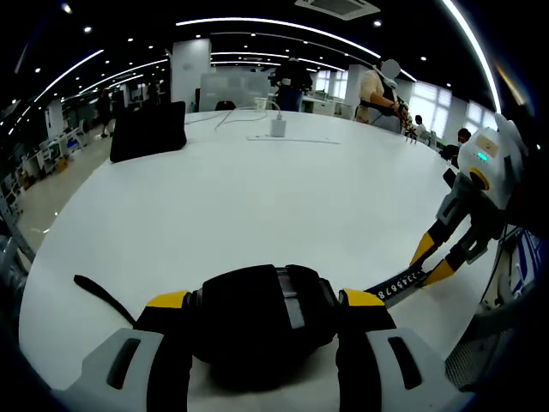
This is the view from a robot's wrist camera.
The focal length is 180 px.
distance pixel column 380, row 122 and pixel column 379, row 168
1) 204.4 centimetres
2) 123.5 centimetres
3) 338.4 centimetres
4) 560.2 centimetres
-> 2
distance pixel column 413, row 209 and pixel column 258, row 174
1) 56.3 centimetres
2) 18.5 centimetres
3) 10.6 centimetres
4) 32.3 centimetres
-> 4
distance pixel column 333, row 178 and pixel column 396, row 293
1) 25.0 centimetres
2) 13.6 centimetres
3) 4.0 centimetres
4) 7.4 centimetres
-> 1
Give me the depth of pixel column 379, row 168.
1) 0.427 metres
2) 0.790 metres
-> 1
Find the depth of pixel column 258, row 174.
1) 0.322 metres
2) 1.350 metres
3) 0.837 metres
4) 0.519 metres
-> 1
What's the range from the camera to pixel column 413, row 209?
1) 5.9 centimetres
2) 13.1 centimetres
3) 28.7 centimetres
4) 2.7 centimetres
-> 3
